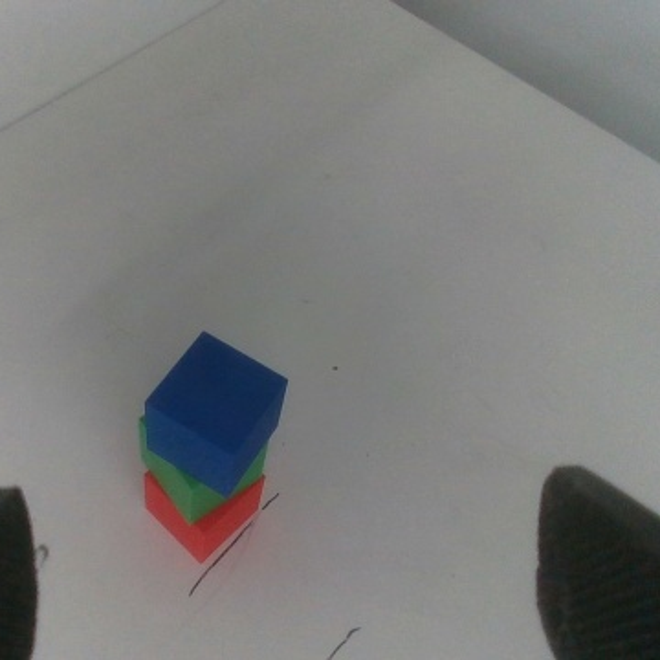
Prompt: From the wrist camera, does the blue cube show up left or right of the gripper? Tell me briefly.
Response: I'm going with left.

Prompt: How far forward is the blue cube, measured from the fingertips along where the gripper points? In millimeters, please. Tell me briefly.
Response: Something like 254 millimeters.

